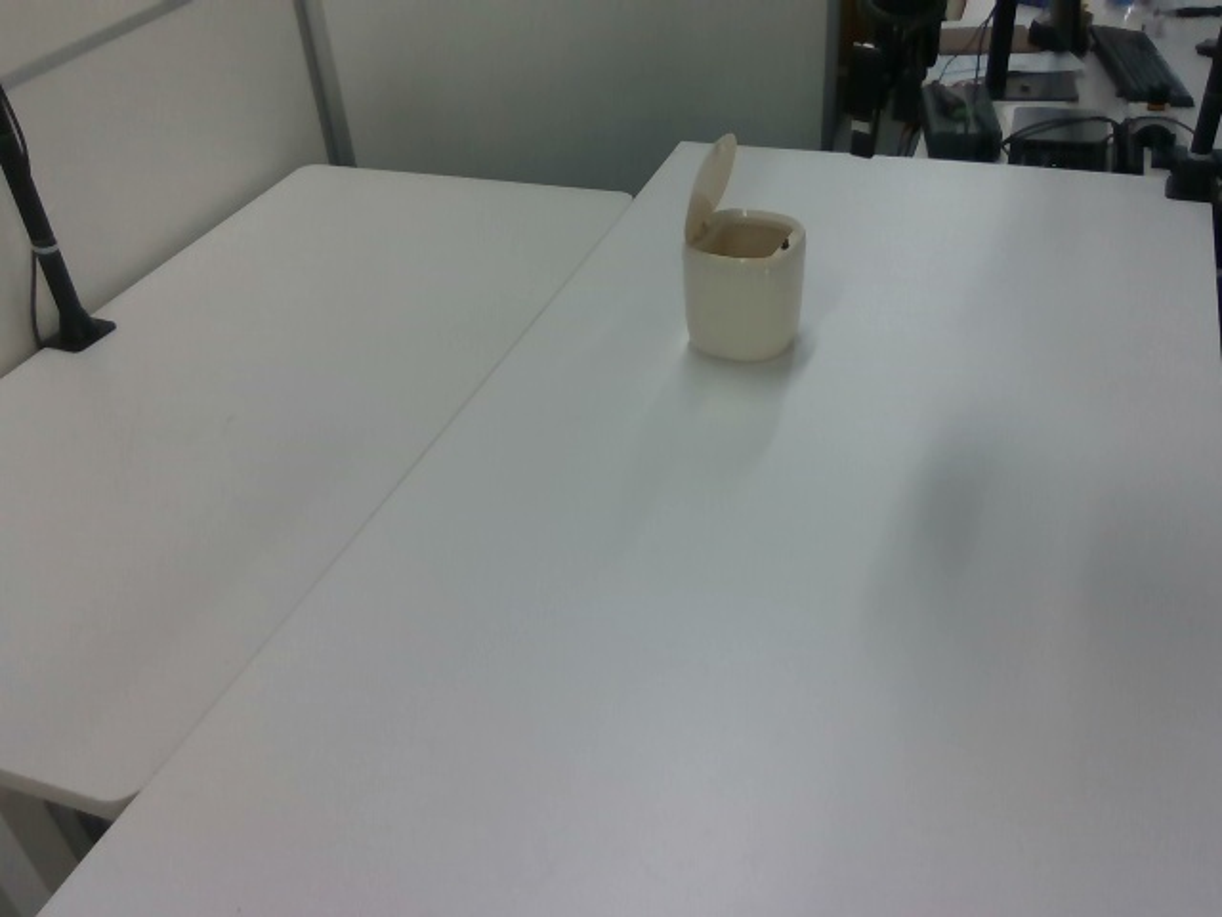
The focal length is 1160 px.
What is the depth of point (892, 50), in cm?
98.7
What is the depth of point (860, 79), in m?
0.98
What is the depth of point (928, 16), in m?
0.97
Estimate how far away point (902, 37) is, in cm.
99.4
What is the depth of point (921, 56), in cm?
103.2
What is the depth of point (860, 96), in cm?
101.2
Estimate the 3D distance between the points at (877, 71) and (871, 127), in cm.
5.9
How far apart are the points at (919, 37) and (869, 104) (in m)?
0.09
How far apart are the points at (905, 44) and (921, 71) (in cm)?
6.8
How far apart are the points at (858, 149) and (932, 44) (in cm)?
13.1
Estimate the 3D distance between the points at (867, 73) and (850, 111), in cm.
3.4
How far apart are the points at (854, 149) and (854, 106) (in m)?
0.05
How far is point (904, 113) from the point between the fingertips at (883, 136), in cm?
4.5
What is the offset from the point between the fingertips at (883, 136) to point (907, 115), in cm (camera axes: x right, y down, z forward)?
2.9, -2.6, 2.2
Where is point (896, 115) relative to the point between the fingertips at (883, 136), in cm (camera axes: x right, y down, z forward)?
1.9, -2.8, 2.9
